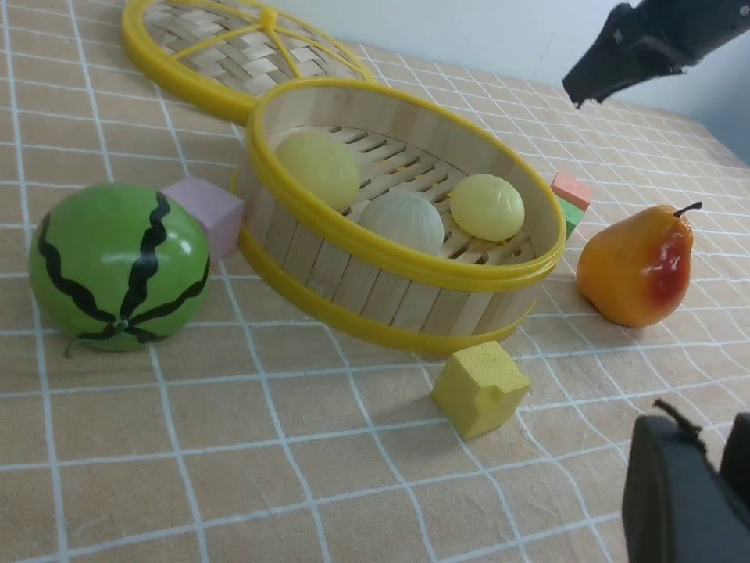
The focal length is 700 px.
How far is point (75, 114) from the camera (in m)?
0.467
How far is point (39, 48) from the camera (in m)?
0.511
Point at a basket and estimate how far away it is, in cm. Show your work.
Position in the image: (423, 303)
Opposite edges: (246, 146), (537, 292)
Apparent span = sqrt((537 - 246)^2 + (292 - 146)^2) = 326 px
Real span: about 19.5 cm
Depth = focal length * real span / apparent span = 700 * 19.5 / 326 = 41.9 cm
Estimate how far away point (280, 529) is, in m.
0.295
